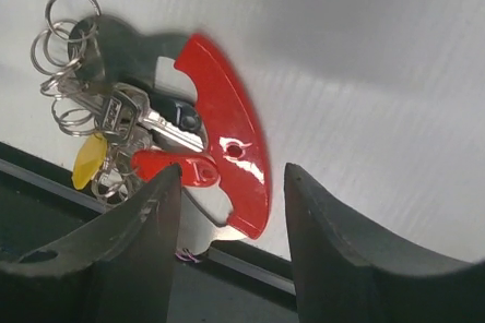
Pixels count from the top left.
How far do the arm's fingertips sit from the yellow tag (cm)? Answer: 10.6 cm
